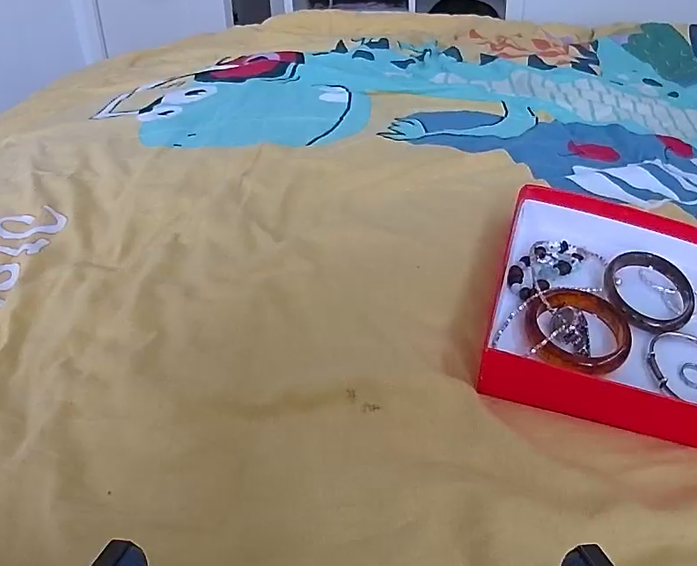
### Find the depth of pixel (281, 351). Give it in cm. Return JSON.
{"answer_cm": 34.1}

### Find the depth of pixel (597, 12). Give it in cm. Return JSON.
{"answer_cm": 140.6}

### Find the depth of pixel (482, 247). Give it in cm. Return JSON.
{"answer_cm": 42.2}

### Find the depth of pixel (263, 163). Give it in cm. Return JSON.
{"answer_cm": 56.2}

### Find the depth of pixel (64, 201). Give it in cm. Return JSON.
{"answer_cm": 55.0}

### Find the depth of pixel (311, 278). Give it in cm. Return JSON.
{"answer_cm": 40.5}

